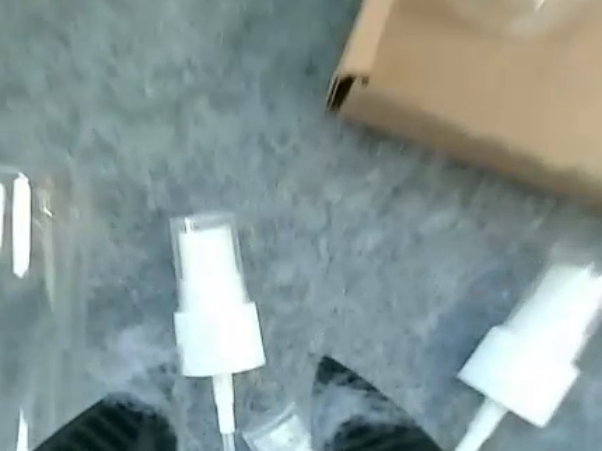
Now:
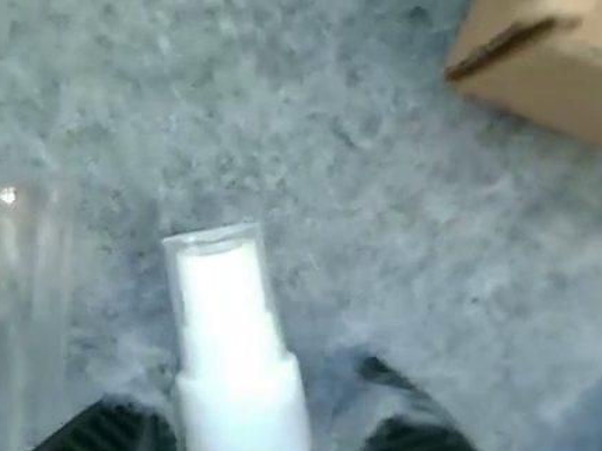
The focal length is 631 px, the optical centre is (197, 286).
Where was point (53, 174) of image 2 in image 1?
[78, 174]
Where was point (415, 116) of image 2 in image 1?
[312, 134]
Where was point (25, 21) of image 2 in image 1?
[57, 78]
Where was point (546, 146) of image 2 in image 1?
[399, 148]
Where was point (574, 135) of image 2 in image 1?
[414, 139]
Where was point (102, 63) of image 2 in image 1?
[109, 103]
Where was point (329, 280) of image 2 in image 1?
[263, 243]
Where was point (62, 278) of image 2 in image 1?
[83, 248]
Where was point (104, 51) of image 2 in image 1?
[110, 95]
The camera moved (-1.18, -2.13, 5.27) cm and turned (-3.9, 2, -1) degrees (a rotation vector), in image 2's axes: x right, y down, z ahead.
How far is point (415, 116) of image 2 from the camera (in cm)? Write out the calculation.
Same point in image 1: (312, 134)
Lens distortion: small
With the camera's turn undone = (312, 134) rotated by (3.9, -2, 1) degrees = (294, 91)
Shift in x = 294 - 415 = -121 px
Pixels from centre = 294 - 197 = 97 px
Depth = (focal length * move right - pixels from centre * move ahead) / shift = (631 * (-1.18) - 97 * 5.27) / (-121) = (-744.58 - 511.19) / (-121) = -1255.77 / (-121) = 10.4 cm
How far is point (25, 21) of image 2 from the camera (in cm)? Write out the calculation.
Same point in image 1: (57, 78)
Lens distortion: small
With the camera's turn undone = (57, 78) rotated by (3.9, -2, 1) degrees = (34, 24)
Shift in x = 34 - 25 = 9 px, too small to triangulate
Estimated depth: about 11.2 cm
